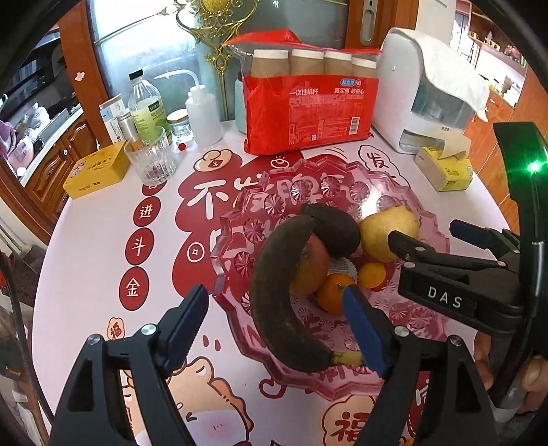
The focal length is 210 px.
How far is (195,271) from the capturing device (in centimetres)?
25.5

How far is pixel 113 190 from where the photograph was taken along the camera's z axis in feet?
1.116

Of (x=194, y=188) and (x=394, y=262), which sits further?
(x=194, y=188)

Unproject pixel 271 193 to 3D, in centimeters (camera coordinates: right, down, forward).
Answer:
(-0.2, -4.8, 25.2)

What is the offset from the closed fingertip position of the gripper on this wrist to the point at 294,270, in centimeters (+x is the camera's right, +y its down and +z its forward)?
(1.8, -0.4, 4.3)

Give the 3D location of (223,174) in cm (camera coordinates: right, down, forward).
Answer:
(-8.6, -10.1, 35.1)

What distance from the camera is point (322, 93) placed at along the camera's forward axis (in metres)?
0.296

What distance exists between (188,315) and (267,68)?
0.324m

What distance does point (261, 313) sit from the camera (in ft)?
0.500

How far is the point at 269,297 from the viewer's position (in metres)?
0.155

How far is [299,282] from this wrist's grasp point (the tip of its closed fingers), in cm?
6.5

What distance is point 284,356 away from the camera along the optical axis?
0.140 metres

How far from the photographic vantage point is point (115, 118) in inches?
13.81

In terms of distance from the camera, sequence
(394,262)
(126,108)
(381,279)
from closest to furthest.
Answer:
(381,279), (394,262), (126,108)

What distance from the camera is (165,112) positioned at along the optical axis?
36.2 centimetres

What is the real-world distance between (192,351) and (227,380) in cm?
5.2

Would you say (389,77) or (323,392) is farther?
(389,77)

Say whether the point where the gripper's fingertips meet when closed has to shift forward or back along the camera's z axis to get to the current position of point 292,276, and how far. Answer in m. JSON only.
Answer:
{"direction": "forward", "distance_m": 0.041}

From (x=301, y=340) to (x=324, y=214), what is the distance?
0.455 ft

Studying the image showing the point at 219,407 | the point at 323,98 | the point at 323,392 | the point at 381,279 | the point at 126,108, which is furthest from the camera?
the point at 126,108

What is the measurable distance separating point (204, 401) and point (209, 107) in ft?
1.527

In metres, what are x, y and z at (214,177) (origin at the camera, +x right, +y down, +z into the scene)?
(-0.100, -0.095, 0.347)

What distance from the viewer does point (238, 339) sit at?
15.0 centimetres

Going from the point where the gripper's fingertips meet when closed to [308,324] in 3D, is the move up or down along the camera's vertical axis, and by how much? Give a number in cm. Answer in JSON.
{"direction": "down", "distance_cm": 6.8}

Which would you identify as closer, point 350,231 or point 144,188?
point 350,231

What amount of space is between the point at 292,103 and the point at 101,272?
40.8 cm
